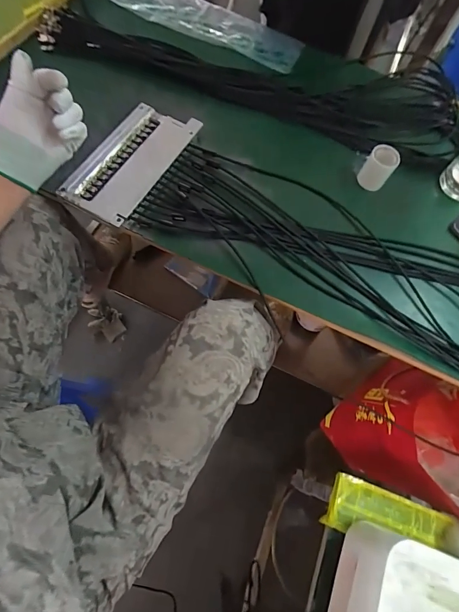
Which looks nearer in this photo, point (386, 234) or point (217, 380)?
point (217, 380)

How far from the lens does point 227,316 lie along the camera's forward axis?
44.5 cm

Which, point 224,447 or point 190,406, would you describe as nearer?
point 190,406

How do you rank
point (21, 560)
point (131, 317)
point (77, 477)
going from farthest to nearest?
point (131, 317) > point (77, 477) > point (21, 560)

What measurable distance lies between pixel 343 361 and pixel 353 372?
1.44 inches

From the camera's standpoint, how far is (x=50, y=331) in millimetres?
518

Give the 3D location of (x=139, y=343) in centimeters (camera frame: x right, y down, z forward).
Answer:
(-30.9, 12.8, 121.1)

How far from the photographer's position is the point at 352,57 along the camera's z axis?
0.667 metres

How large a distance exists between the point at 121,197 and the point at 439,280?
1.503 feet

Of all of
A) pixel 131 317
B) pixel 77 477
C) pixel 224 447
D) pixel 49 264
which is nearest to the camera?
pixel 77 477

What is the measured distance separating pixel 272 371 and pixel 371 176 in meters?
0.625

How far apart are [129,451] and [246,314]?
21.7cm

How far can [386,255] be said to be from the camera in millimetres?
507

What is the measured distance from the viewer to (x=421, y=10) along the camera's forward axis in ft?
3.097

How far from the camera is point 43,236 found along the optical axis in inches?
18.88

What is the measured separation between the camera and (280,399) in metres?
1.009

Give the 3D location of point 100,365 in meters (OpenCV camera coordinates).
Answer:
(-0.427, 0.198, 1.163)

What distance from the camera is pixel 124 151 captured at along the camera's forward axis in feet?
1.674

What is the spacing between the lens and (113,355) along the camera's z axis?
118.5 cm

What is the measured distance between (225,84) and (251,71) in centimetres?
4.7

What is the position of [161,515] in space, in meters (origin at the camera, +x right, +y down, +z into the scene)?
(-0.083, 0.257, 0.432)

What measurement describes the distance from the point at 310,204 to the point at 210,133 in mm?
196
